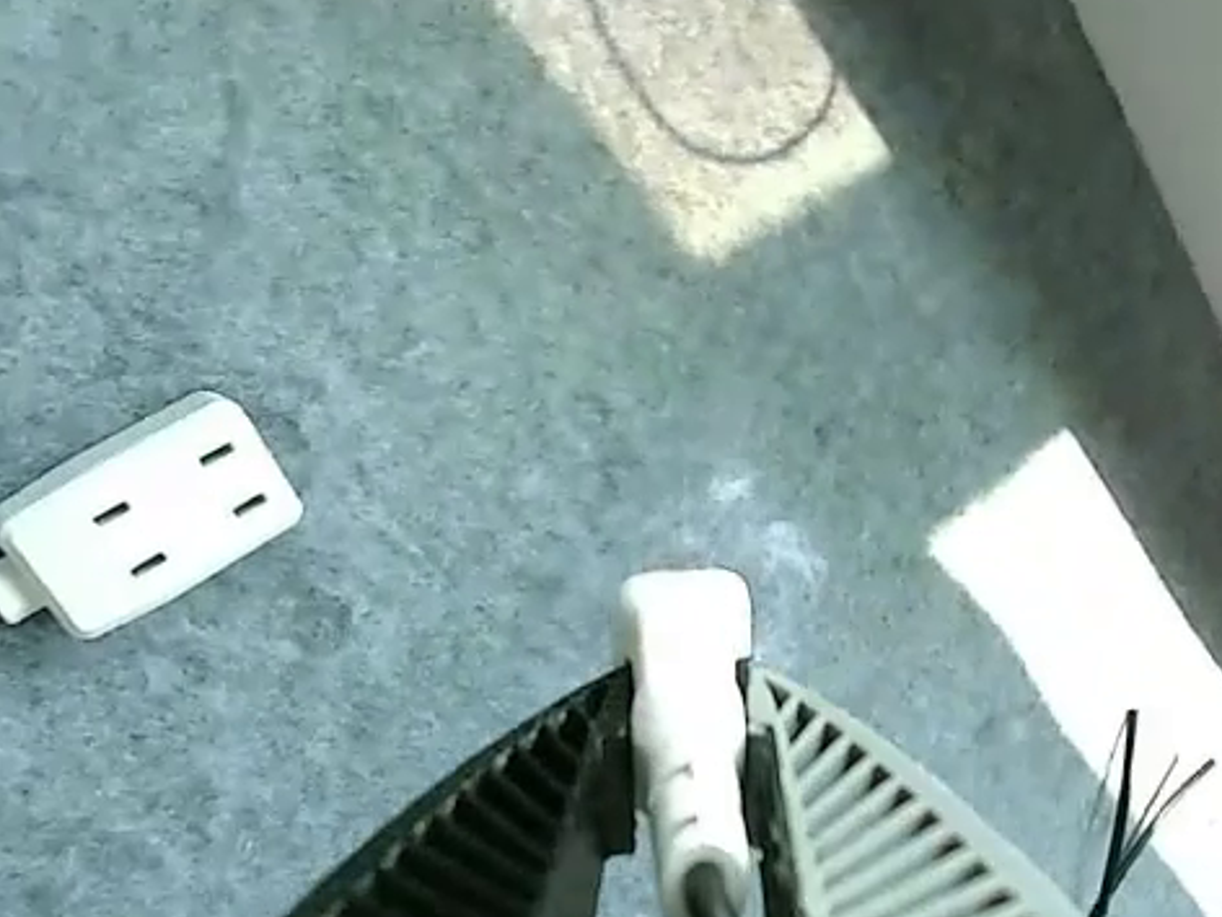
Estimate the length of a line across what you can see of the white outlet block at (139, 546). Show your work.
True span ≈ 3.2 cm
Edge pixels: (83, 453), (171, 600)
Span in pixels = √((171 − 83)² + (600 − 453)²) = 171 px
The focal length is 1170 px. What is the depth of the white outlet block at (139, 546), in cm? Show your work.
Distance = focal length × true span ÷ span in pixels = 1170 × 3.2 ÷ 171 = 21.9 cm
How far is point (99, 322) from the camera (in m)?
0.229
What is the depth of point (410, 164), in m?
0.266
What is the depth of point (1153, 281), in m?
0.472
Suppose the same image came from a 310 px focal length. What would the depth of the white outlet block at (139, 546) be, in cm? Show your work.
Distance = focal length × true span ÷ span in pixels = 310 × 3.2 ÷ 171 = 5.8 cm
